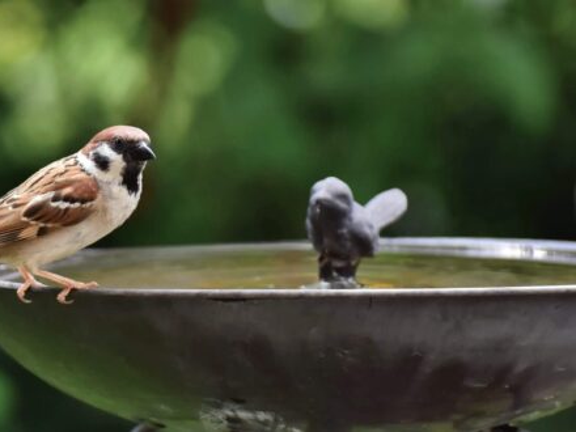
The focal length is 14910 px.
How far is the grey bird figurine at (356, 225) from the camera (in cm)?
589.6
